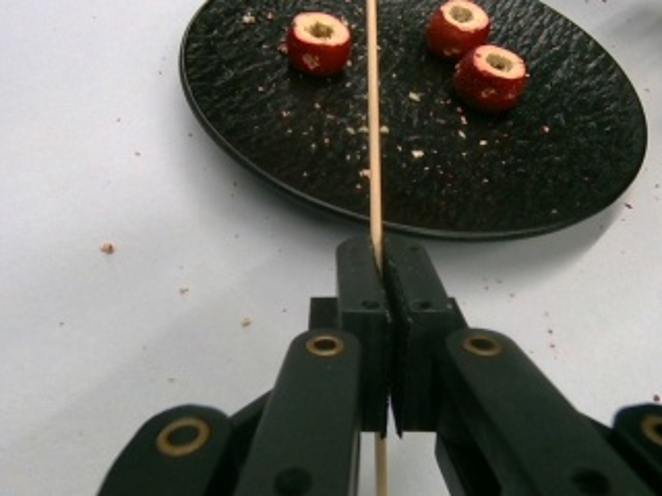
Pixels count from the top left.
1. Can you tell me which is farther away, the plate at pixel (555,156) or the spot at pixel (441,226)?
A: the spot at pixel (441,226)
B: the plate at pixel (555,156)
B
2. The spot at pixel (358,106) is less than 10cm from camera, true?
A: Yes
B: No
B
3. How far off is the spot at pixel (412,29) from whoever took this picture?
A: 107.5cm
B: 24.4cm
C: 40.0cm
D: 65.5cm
B
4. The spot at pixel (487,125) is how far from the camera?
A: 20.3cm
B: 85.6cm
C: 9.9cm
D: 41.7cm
A
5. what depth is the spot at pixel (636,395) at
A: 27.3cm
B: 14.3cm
B
